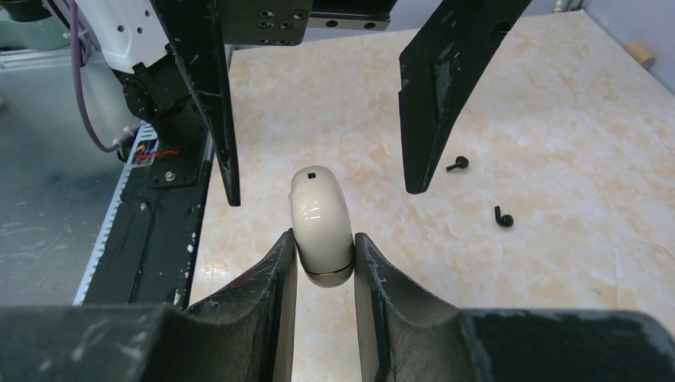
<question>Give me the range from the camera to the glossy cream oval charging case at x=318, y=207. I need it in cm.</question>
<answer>Approx. 12.6 cm.</answer>
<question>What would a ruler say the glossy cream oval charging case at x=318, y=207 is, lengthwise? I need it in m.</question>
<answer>Approx. 0.049 m.</answer>
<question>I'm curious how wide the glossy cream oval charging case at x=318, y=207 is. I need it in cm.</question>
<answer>Approx. 2.1 cm.</answer>
